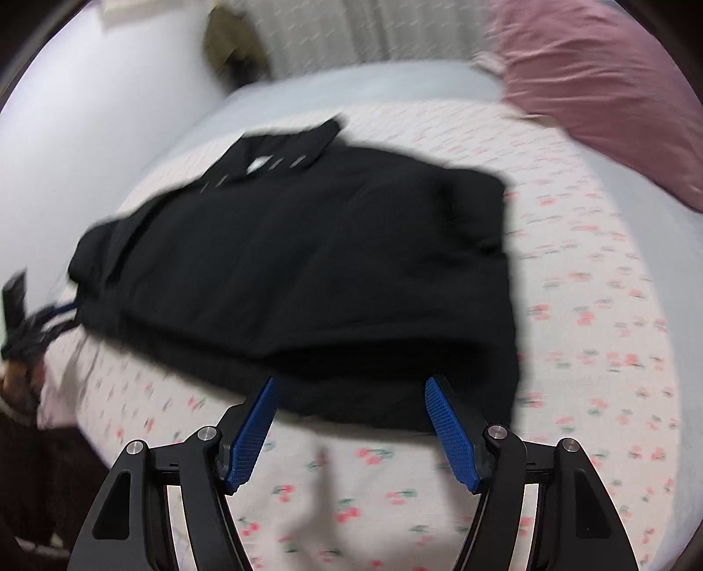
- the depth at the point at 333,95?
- 0.663 m
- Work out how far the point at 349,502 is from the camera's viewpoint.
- 0.139 m
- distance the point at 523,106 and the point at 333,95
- 0.580 m
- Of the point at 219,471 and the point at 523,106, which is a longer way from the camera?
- The point at 523,106
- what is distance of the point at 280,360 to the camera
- 0.167 m
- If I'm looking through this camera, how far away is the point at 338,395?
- 0.158 m
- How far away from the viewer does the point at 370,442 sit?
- 0.161 m
